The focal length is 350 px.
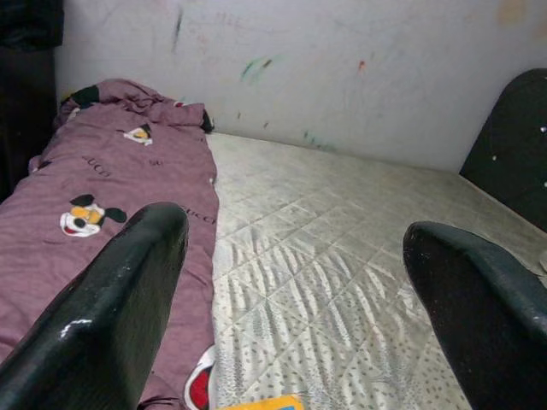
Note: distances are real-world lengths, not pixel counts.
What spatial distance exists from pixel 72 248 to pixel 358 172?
1.061 meters

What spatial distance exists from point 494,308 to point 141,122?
3.869 feet

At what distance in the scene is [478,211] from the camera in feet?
4.393

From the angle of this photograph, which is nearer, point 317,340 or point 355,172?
point 317,340

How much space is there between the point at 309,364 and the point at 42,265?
45.0 cm

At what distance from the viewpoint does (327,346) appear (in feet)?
1.882

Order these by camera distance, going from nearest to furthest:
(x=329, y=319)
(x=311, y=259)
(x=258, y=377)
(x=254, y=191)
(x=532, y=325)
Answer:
(x=532, y=325) < (x=258, y=377) < (x=329, y=319) < (x=311, y=259) < (x=254, y=191)

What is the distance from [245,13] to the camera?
121.4 cm

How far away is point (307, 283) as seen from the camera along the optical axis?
0.702 metres

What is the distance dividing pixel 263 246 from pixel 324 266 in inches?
5.59

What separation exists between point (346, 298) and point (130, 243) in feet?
2.190

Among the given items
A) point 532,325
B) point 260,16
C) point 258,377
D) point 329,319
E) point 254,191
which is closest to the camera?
point 532,325

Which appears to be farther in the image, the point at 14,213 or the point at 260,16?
the point at 260,16

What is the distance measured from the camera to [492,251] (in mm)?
75

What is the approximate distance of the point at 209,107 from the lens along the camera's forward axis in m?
1.344

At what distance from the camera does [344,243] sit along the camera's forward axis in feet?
2.861

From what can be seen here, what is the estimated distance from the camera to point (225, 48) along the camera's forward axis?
4.118ft

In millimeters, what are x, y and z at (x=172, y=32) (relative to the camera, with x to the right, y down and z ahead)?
(-356, -593, 1197)

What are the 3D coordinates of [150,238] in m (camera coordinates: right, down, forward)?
(-0.027, 0.008, 0.076)

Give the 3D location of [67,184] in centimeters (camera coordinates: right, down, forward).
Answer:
(-45.8, -4.3, 76.5)

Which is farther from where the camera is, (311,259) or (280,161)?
(280,161)

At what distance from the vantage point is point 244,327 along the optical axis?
1.855 ft

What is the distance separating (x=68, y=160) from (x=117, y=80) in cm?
49.0
